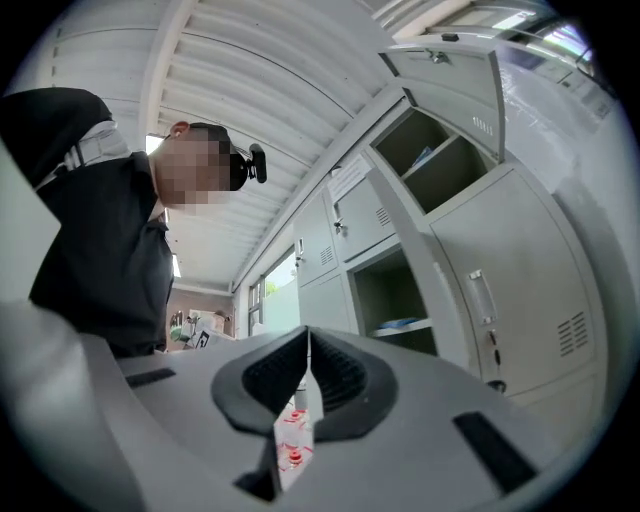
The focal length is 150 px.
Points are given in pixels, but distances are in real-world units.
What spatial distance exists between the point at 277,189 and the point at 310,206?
4.564 feet

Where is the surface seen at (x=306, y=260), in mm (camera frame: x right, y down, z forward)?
(-50, 29, 748)

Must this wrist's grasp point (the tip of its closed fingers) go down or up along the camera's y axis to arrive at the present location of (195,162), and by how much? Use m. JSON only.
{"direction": "up", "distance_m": 0.219}

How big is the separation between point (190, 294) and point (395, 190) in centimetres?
527.6

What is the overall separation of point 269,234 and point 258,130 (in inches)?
61.10

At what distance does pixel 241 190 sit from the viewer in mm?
1867

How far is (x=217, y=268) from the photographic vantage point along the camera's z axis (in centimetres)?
353.8

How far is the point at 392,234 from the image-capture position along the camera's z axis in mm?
407

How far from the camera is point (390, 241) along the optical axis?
0.408 m

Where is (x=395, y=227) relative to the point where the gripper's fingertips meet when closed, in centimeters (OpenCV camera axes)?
(23.3, -13.1, 29.4)

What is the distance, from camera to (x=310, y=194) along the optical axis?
1.841m

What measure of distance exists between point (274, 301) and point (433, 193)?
9.425ft

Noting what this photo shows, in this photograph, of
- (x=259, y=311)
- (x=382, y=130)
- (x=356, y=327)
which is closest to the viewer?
(x=356, y=327)

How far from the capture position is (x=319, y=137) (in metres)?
1.424

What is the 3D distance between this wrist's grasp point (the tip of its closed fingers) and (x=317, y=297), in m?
0.530

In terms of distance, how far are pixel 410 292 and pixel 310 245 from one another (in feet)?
1.752

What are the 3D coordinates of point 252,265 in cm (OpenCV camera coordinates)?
(-146.0, 24.7, 329.3)

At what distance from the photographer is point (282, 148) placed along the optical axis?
1.473 m

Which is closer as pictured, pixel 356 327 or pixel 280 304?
pixel 356 327

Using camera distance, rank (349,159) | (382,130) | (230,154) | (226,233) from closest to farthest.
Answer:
(230,154) < (382,130) < (349,159) < (226,233)

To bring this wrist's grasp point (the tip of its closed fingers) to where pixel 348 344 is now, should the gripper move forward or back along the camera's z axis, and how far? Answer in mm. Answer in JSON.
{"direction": "back", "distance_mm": 26}

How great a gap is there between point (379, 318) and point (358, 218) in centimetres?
37.4

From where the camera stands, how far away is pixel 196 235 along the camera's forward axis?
7.929 ft

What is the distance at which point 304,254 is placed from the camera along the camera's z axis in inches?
30.52

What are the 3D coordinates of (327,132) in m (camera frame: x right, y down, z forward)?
(0.119, -1.332, 1.382)

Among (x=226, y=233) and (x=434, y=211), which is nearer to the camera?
(x=434, y=211)

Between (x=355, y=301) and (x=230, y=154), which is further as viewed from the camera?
(x=355, y=301)
